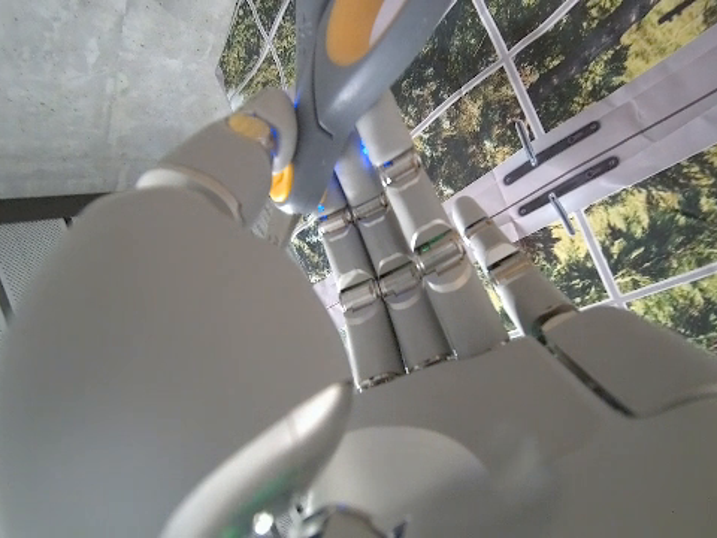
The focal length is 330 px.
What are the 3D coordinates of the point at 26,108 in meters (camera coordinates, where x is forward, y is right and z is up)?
(0.954, -0.851, 0.379)

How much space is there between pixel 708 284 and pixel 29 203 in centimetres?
168.0

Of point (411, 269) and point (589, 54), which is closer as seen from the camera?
point (411, 269)

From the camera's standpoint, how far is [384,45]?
80 mm

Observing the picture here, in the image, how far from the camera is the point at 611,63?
36.9cm

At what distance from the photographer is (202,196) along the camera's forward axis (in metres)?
0.066

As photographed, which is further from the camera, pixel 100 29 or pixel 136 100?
pixel 136 100

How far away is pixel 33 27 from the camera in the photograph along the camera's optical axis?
2.630ft

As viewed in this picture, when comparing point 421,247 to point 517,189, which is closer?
point 421,247

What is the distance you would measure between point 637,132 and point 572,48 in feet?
0.412

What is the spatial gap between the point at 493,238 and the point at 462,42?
473mm

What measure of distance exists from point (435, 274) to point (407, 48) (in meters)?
0.058

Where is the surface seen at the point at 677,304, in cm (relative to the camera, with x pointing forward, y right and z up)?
(35.5, 37.2, -3.8)

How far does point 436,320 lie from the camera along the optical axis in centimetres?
10.7

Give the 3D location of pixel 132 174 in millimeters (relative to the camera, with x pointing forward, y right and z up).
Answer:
(1320, -826, 320)

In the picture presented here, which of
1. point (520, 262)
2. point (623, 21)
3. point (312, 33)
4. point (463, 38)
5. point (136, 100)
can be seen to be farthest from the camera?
point (136, 100)

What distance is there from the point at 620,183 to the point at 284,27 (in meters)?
0.702

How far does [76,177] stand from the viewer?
1223 millimetres

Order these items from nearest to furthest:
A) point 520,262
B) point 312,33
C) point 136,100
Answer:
1. point 312,33
2. point 520,262
3. point 136,100

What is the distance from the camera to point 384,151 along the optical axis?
0.349 ft

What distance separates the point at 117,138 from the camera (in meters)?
1.155

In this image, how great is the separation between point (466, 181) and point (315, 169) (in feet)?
1.448

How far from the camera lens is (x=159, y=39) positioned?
93.6 cm
